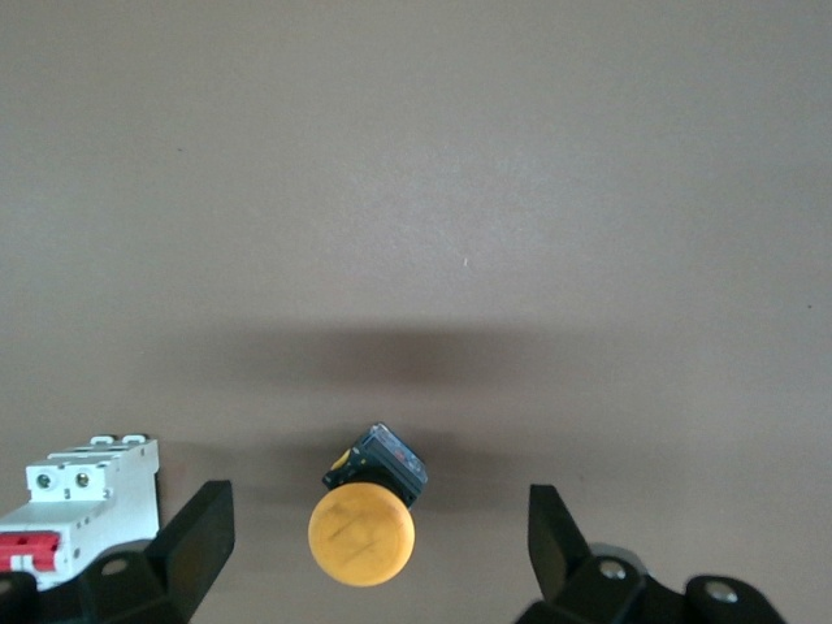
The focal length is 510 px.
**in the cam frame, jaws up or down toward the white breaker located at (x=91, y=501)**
Camera frame says down.

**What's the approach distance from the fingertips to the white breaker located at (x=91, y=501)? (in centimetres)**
Close to 5.4 cm.

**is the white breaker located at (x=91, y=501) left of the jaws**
yes

